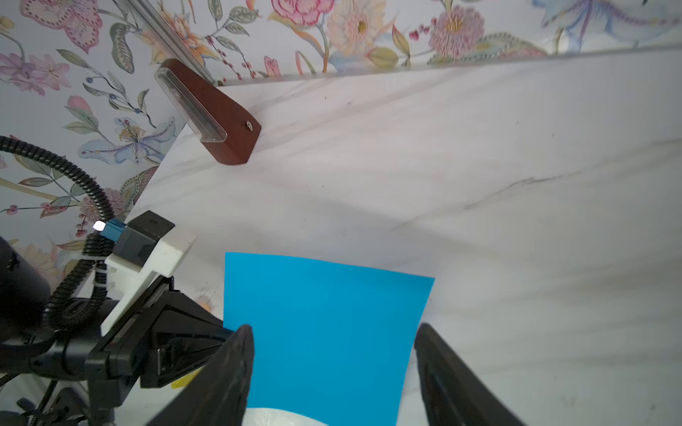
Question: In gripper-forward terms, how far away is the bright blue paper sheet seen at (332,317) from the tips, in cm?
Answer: 9.0 cm

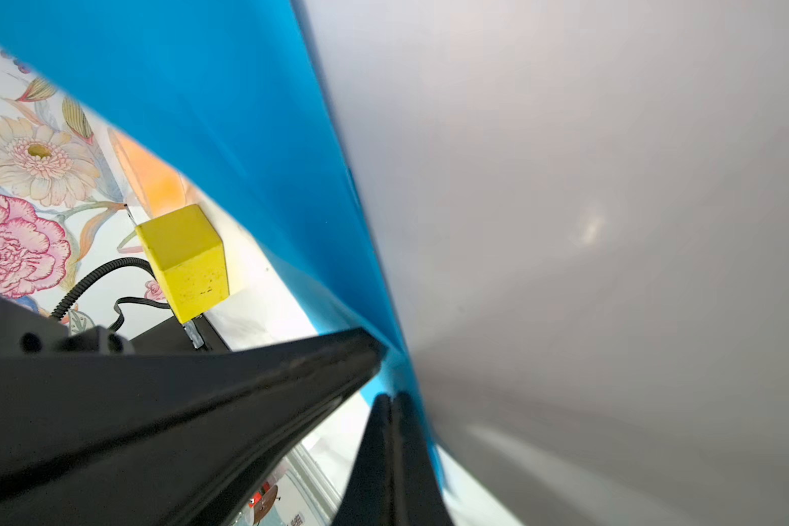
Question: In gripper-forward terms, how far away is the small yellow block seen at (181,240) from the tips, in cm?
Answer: 8.4 cm

